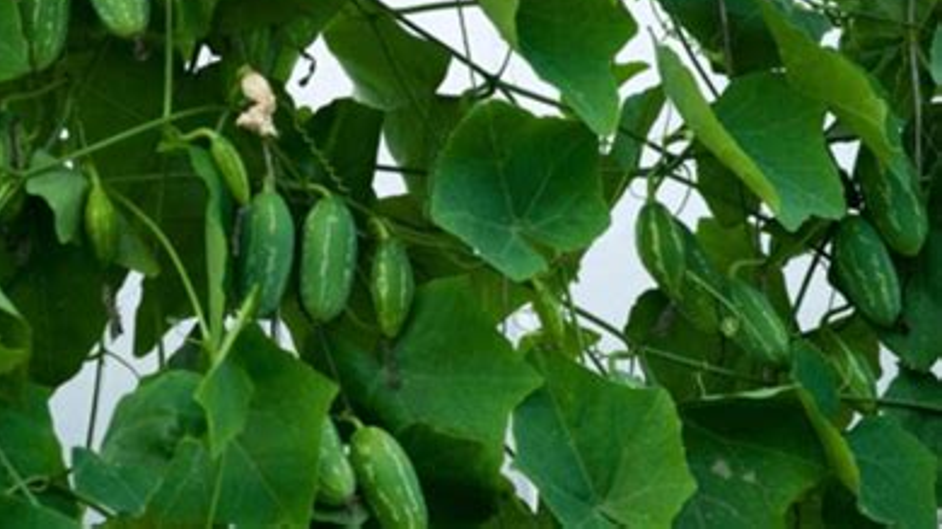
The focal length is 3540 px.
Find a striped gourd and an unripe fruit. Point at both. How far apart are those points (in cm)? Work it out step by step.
Striped gourd: at (266, 250), depth: about 138.1 cm
Unripe fruit: at (327, 259), depth: about 140.3 cm
Difference across the image: about 2.4 cm
Depth difference = 140.3 - 138.1 = 2.2 cm
Straight-line distance = sqrt(difference across the image^2 + depth difference^2) = sqrt(2.4^2 + 2.2^2) = 3.3 cm
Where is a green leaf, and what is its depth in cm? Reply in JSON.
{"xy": [435, 368], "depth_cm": 143.9}
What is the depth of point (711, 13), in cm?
162.0
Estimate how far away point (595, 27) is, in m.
1.45
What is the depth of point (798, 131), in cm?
152.5
